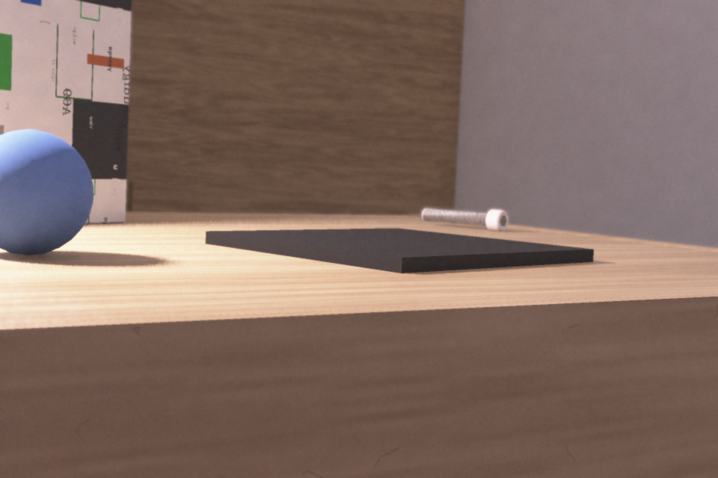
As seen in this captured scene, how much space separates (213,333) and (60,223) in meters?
0.10

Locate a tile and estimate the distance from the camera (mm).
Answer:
(399, 249), 286 mm

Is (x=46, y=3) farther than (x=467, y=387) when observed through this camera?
Yes

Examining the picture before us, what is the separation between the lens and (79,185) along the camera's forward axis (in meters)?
0.26

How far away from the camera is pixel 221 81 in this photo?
3750mm

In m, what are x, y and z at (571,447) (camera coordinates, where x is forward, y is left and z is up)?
(0.221, -0.045, -0.044)

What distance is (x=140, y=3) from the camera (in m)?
3.55

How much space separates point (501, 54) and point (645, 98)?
2.488 ft

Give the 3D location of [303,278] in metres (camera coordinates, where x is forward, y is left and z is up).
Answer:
(0.241, 0.013, -0.009)

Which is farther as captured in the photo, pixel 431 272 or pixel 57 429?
pixel 431 272

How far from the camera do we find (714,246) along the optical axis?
3398 mm

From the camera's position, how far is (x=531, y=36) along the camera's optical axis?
4064 mm

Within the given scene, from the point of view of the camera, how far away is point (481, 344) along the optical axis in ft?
0.68

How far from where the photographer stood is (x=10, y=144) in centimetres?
25.3

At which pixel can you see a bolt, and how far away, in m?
(488, 219), 0.449 m

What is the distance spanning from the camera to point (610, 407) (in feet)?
0.74

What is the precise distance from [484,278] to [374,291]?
0.04 metres

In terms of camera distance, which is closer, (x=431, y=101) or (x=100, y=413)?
(x=100, y=413)

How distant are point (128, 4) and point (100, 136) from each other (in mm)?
51
